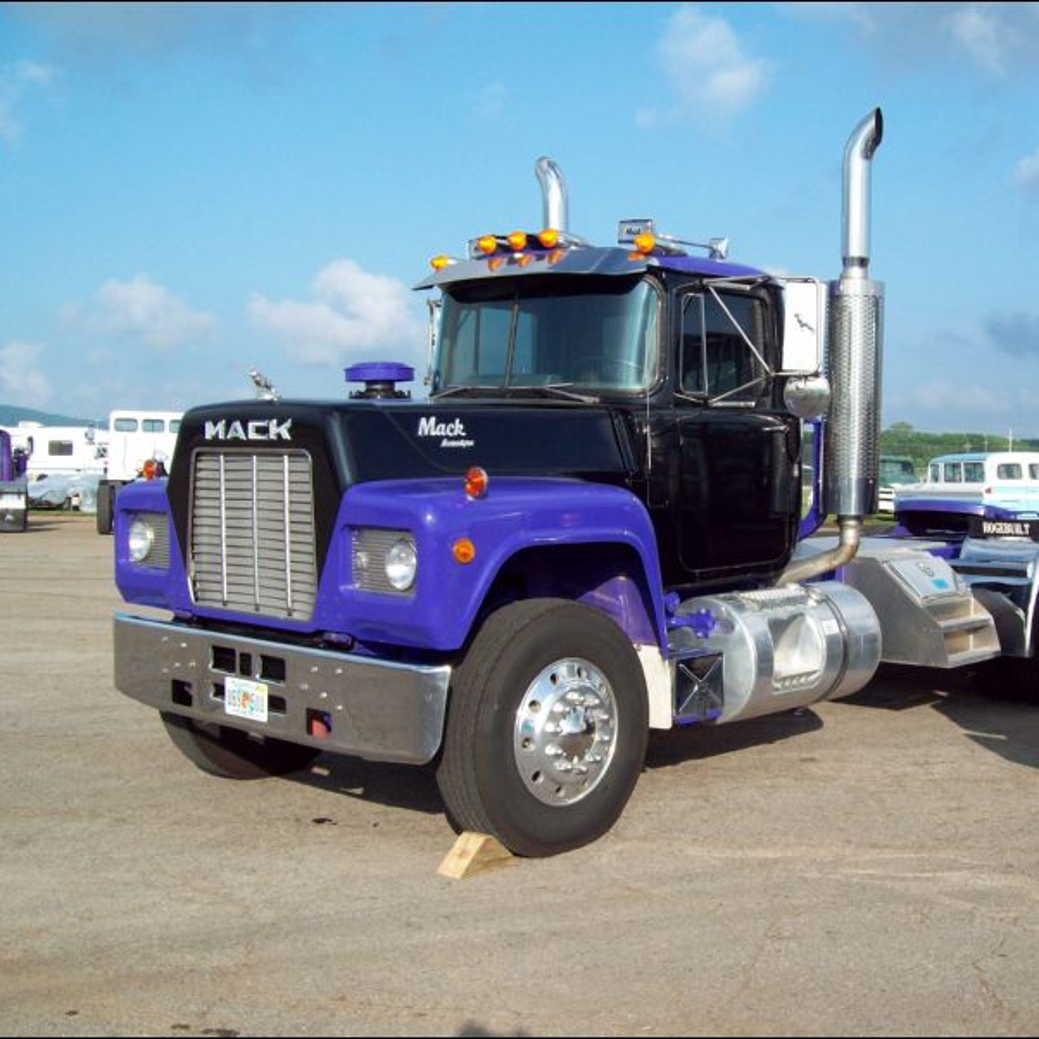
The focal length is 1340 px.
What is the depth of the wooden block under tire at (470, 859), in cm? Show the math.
Edge pixels: (436, 872), (506, 848)
Actual span ≈ 29.6 cm
Apparent span = √((506 − 436)² + (872 − 848)²) = 74 px
Depth = focal length × actual span / apparent span = 1340 × 29.6 / 74 = 536.0 cm
